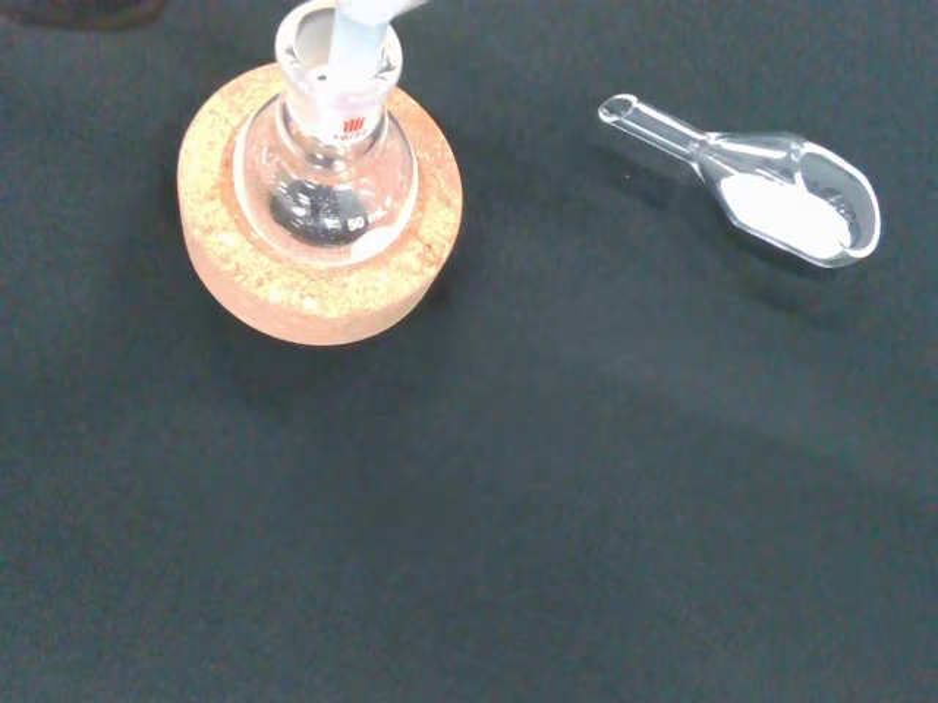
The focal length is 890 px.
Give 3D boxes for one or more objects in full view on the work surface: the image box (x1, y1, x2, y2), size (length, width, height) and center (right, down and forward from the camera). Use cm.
1. glass weighing funnel: [599, 94, 881, 268], [10.4, 3.2, 2.2], [9.4, -6.1, 31.2] cm

